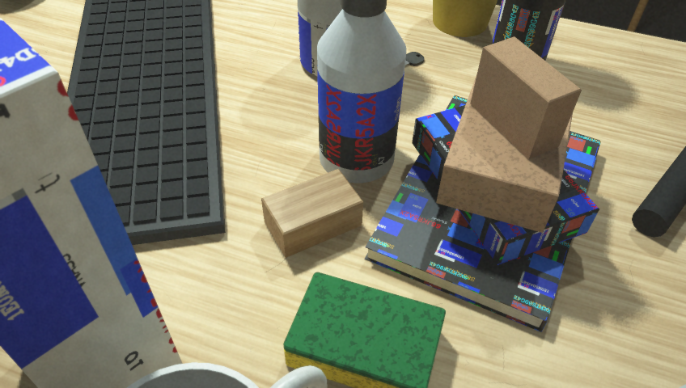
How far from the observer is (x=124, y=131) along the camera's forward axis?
0.48 metres

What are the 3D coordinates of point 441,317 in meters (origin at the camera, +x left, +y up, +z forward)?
(-0.061, -0.076, 0.363)

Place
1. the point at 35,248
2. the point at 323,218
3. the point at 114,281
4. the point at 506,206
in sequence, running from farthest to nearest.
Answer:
the point at 323,218 > the point at 506,206 > the point at 114,281 > the point at 35,248

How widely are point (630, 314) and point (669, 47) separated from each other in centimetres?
34.2

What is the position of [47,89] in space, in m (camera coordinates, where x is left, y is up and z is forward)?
(0.101, 0.036, 0.201)

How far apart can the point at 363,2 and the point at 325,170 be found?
0.501 feet

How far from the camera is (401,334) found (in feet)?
1.17

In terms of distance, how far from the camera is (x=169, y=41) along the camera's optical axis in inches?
22.39

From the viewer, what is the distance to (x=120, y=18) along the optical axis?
0.59 m

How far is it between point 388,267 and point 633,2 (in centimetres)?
251.1

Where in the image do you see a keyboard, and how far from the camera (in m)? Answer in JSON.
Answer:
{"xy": [152, 113], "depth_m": 0.499}

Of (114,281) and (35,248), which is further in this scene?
(114,281)

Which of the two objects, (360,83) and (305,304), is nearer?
(305,304)

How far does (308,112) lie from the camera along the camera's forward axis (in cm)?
52.9

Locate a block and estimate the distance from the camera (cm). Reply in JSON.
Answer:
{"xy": [312, 212], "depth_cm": 41.4}

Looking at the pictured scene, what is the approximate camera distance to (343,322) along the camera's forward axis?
359 millimetres

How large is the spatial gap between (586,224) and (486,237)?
0.07 metres

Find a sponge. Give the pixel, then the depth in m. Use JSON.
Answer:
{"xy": [364, 335], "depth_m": 0.354}

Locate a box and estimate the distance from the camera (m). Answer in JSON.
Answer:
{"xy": [523, 97], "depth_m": 0.360}

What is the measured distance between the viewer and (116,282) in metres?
0.28

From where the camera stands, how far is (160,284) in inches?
16.03
